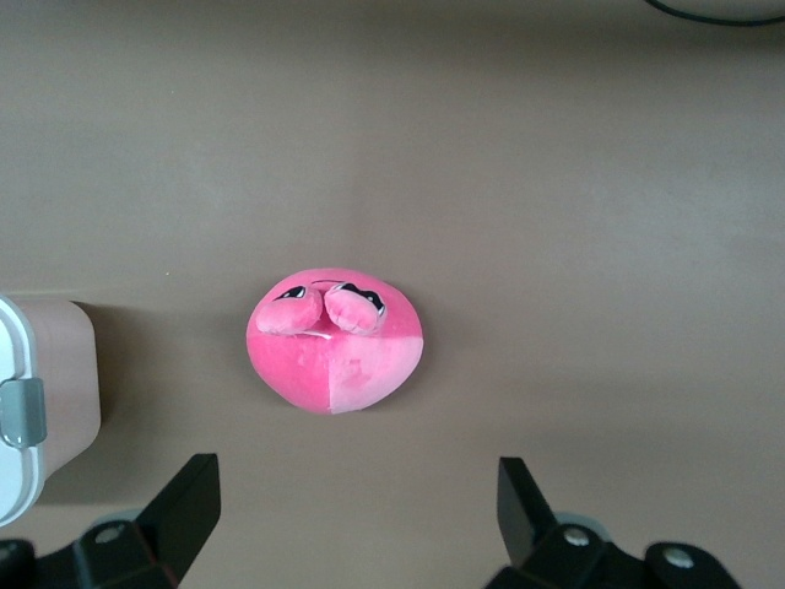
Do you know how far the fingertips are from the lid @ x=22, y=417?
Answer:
approximately 42.5 cm
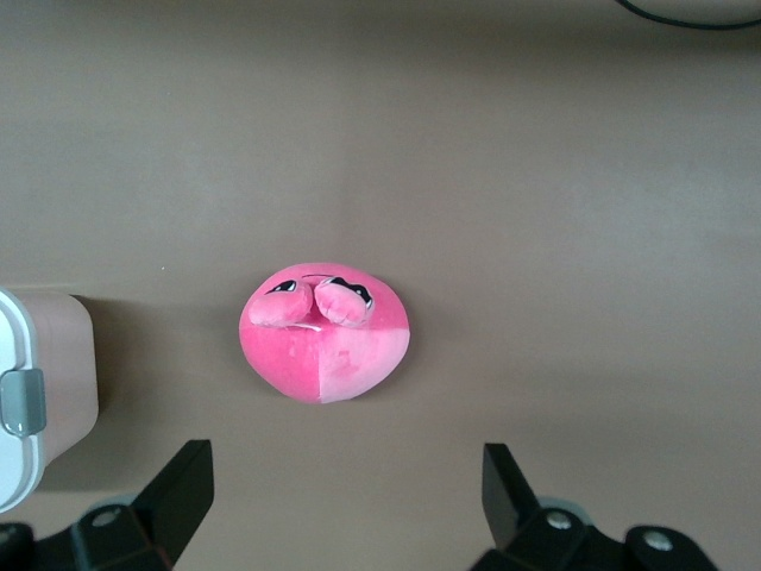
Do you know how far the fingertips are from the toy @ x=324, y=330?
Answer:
approximately 28.4 cm
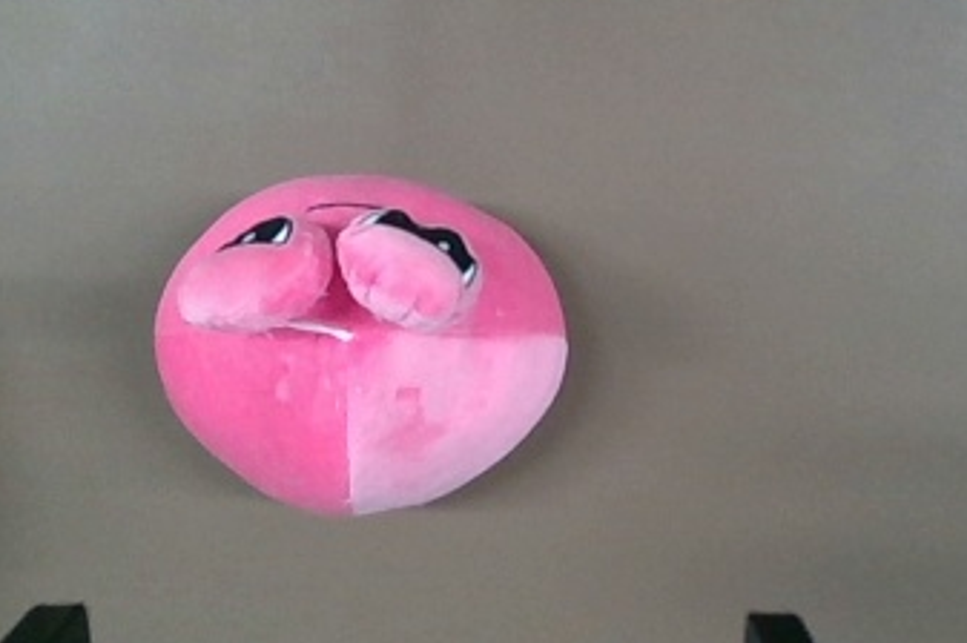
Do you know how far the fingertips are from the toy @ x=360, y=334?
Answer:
approximately 28.3 cm
